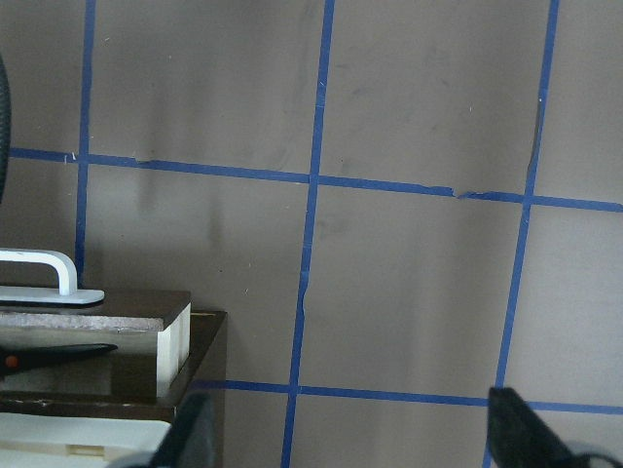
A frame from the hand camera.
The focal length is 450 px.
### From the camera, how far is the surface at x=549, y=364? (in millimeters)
525 mm, roughly.

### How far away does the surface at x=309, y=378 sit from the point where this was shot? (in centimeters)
Looks like 51.6 cm.

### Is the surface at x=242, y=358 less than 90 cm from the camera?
Yes.

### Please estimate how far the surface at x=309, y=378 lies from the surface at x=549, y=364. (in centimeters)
About 28.1 cm.

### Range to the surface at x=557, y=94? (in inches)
Approximately 19.1 in.

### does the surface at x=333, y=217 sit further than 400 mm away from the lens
Yes.

